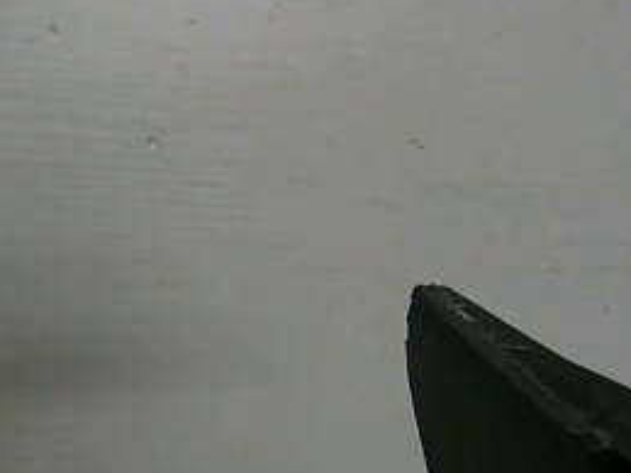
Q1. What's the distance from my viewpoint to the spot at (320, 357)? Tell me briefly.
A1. Roughly 31.0cm.

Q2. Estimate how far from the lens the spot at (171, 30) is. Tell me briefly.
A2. The camera is 26.4cm from the spot at (171, 30).

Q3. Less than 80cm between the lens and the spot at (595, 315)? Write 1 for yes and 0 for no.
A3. 1

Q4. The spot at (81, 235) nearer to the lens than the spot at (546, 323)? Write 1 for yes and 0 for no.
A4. 1

